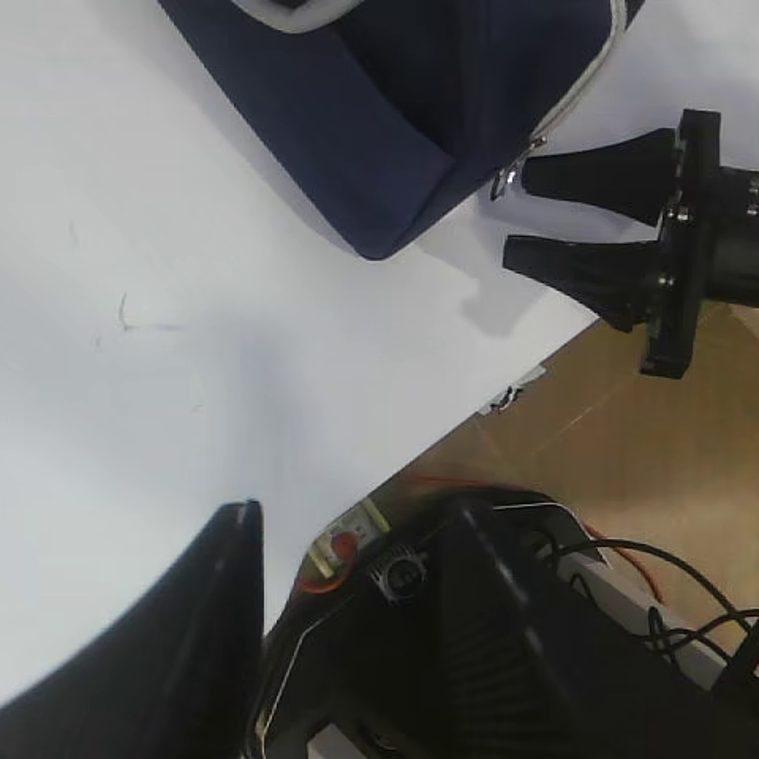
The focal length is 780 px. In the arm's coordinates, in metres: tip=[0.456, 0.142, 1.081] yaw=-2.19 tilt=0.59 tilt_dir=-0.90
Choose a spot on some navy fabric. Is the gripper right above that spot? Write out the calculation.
Navy fabric: pixel (392, 109)
Where the gripper would land: (242, 523)
Offset right in the picture ≈ 0.049 m
Offset up in the picture ≈ 0.172 m
Picture right, in the arm's axes = (cos(yaw), sin(yaw)) = (cos(-2.19), sin(-2.19)) = (-0.580, -0.814)
Picture up, in the arm's axes = (-sin(yaw), cos(yaw)) = (0.814, -0.580)
Move = offset right · picture right + offset up · picture up = 0.049 · (-0.580, -0.814) + 0.172 · (0.814, -0.580) = (0.112, -0.140) m
New position = tip + move = (0.456, 0.142) + (0.112, -0.140) = (0.568, 0.002) m
Length of the move = √(0.112² + (-0.140)²) = 0.179 m
Lined up (within 0.02 m)? 0.179 ≥ 0.02, so no
